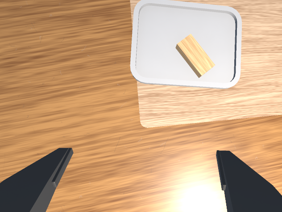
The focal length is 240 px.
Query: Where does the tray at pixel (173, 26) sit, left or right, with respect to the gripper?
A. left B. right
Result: B. right
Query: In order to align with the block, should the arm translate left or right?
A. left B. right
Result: B. right
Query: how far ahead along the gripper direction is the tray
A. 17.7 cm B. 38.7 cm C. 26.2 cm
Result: C. 26.2 cm
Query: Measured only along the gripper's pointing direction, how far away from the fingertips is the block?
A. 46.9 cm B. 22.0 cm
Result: B. 22.0 cm
